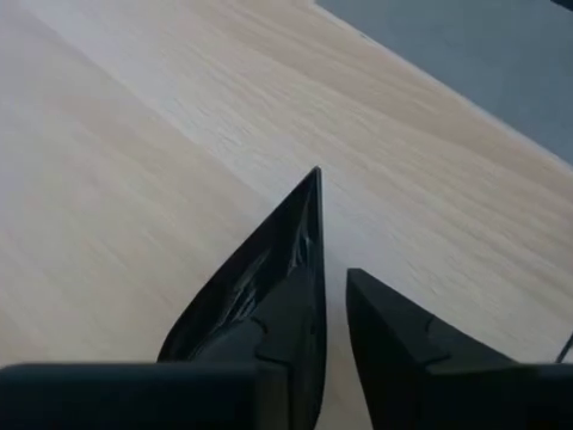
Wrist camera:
> What's the depth of the spot at pixel x=31, y=140 in this frame?
(A) 28.4 cm (B) 9.4 cm (C) 49.4 cm (D) 16.4 cm
D
> Work out how far the spot at pixel x=504, y=172 is from the camera's viewpoint.
(A) 15.1 cm (B) 8.4 cm (C) 48.0 cm (D) 26.9 cm
A
> How much further away from here is the spot at pixel x=244, y=50 than the spot at pixel x=398, y=333?
(A) 6.6 cm (B) 10.5 cm
B
> how far away is the spot at pixel x=289, y=59 from the camera in this shot
(A) 1.7 cm (B) 3.7 cm (C) 17.0 cm (D) 7.9 cm
C
> depth of the spot at pixel x=152, y=326
(A) 13.8 cm (B) 8.0 cm (C) 4.6 cm (D) 2.7 cm
A
> Along the viewing direction, how far away is the spot at pixel x=527, y=283?
(A) 22.4 cm (B) 59.0 cm (C) 13.8 cm (D) 36.3 cm
C
